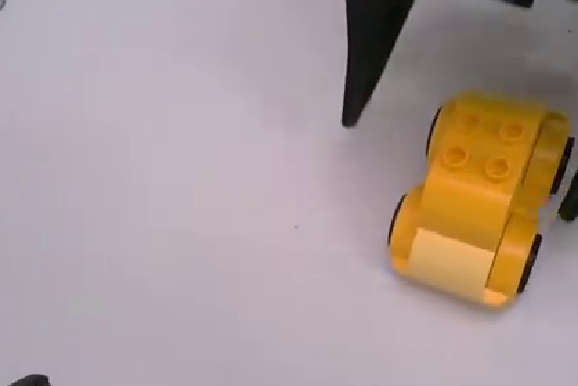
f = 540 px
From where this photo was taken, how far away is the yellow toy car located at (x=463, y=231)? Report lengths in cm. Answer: 20.8
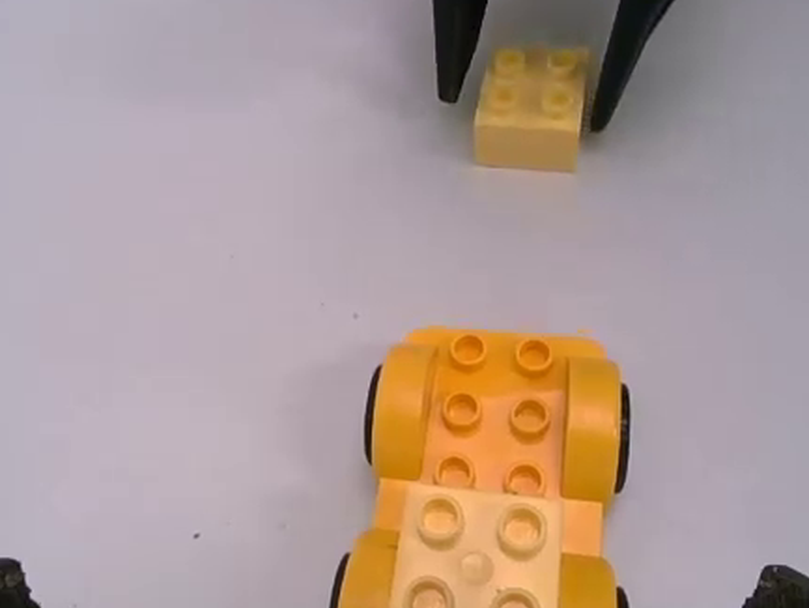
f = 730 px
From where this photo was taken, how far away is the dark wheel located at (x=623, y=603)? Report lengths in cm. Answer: 14.7
